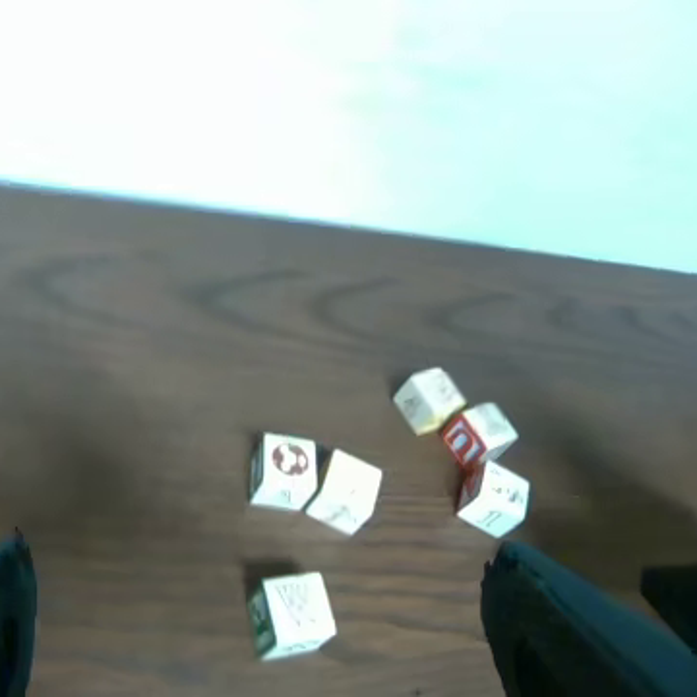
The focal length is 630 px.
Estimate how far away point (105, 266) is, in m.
0.43
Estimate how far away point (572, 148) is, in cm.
52.4
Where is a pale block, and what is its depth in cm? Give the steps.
Position in the image: (289, 603)
Edge pixels: (253, 622), (329, 608)
Span in the image = sqrt((329 - 253)^2 + (622 - 608)^2) = 77 px
Actual span ≈ 3.7 cm
Distance from the camera = focal length * actual span / span in the image = 630 * 3.7 / 77 = 30.3 cm
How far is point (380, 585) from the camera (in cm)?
34.7
